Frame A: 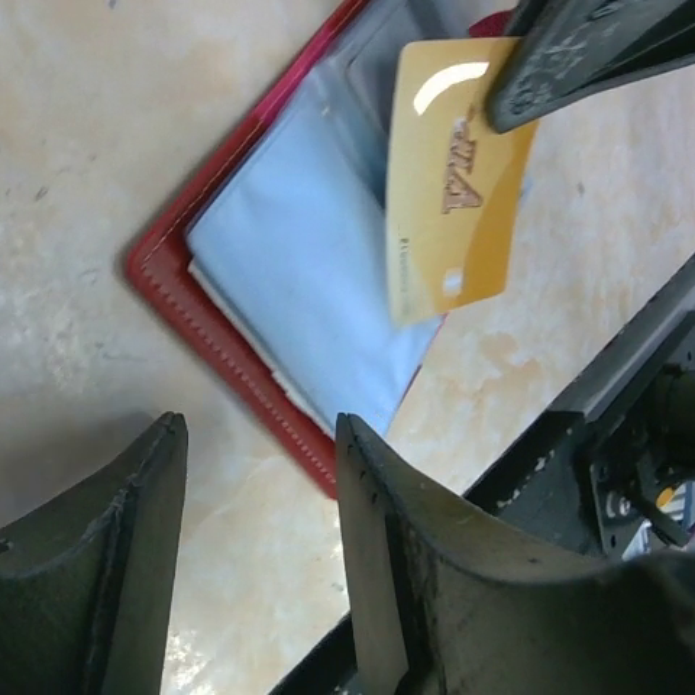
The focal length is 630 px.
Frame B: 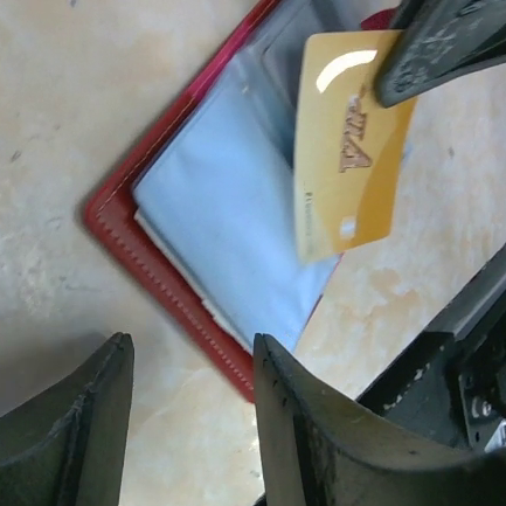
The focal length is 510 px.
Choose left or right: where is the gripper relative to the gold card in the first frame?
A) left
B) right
A

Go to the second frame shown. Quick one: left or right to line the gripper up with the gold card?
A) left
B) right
B

